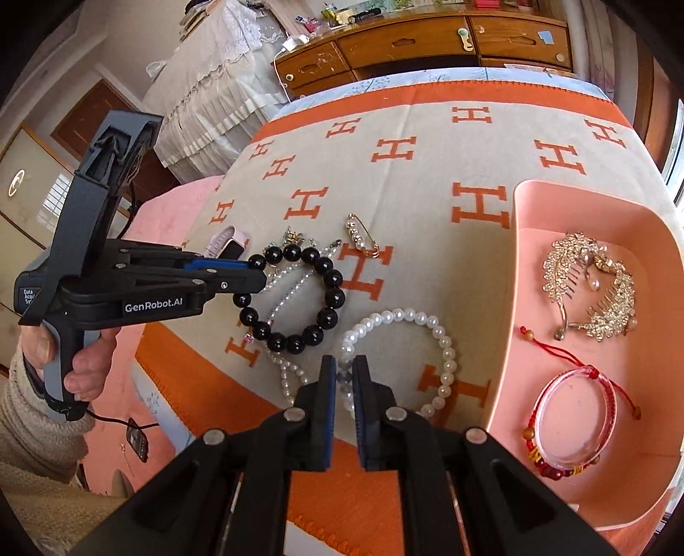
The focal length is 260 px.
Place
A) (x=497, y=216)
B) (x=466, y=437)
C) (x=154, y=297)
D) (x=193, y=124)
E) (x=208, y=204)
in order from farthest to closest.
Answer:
(x=193, y=124) → (x=208, y=204) → (x=497, y=216) → (x=154, y=297) → (x=466, y=437)

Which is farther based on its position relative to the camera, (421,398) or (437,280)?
(437,280)

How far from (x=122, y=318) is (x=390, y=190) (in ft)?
0.72

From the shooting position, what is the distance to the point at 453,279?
16.1 centimetres

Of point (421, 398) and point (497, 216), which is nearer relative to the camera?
point (421, 398)

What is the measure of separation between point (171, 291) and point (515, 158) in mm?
277

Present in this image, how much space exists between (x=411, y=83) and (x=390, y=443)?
45.8 cm

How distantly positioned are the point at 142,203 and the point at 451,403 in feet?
11.07

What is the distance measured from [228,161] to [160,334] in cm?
149.6

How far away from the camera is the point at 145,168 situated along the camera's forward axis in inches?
84.90

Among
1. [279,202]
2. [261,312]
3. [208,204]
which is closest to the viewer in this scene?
[261,312]

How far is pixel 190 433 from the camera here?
0.20m

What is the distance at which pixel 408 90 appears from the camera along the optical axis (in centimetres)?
29.2

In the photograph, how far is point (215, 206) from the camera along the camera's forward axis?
375 mm

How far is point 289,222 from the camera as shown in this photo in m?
0.26

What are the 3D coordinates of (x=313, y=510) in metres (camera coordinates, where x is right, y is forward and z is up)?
(-0.020, 0.131, -0.145)

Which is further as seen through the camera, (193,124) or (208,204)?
(193,124)

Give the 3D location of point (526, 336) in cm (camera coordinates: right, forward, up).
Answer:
(10.4, 12.0, -2.3)

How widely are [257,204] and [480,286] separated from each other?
27.8cm

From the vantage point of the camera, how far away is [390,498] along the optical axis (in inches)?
4.67

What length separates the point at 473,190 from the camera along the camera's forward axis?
0.591 feet

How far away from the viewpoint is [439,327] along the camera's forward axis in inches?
5.94

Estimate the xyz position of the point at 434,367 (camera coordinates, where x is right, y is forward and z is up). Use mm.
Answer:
(54, 144, -43)
